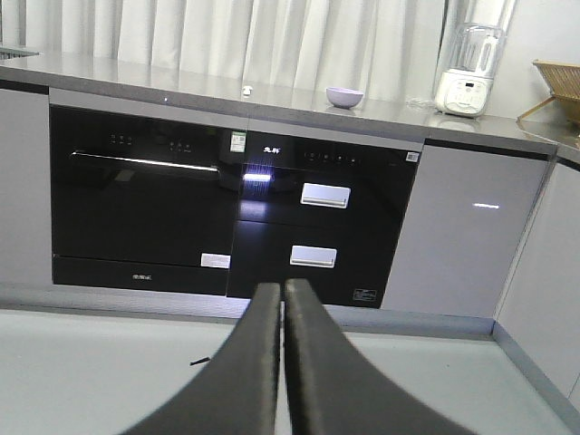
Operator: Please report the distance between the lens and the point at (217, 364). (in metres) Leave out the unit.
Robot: 0.080
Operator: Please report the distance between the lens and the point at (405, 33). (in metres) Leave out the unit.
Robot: 1.967
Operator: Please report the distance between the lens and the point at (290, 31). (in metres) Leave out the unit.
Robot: 1.915
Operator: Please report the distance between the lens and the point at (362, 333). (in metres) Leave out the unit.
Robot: 1.730
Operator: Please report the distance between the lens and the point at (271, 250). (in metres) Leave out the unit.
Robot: 1.585
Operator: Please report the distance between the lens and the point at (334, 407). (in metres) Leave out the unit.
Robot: 0.065
